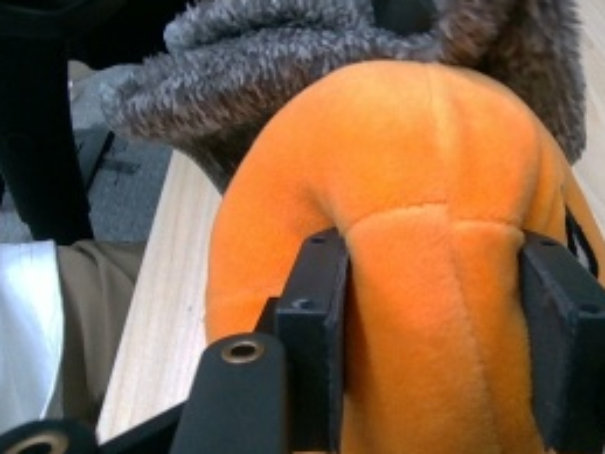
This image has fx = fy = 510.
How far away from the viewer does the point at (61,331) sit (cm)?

31.6

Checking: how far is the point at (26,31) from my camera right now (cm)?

35.1

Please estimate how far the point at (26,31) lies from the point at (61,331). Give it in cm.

19.1

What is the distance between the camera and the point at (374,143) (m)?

0.090

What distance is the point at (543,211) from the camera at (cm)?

9.3

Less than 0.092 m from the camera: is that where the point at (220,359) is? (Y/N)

Y.

